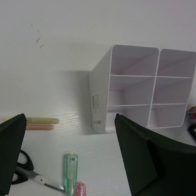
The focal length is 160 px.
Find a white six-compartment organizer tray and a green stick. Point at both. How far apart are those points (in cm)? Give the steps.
White six-compartment organizer tray: at (102, 98), depth ≈ 30.3 cm
Green stick: at (70, 167), depth ≈ 32.3 cm
Gap in the image plane ≈ 15.3 cm
Depth gap = 32.3 − 30.3 = 2.0 cm
Straight-line distance = √(gap in the image plane² + depth gap²) = √(15.3² + 2.0²) = 15.4 cm
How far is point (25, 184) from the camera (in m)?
0.307
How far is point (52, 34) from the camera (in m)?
0.383
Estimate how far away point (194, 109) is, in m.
0.427
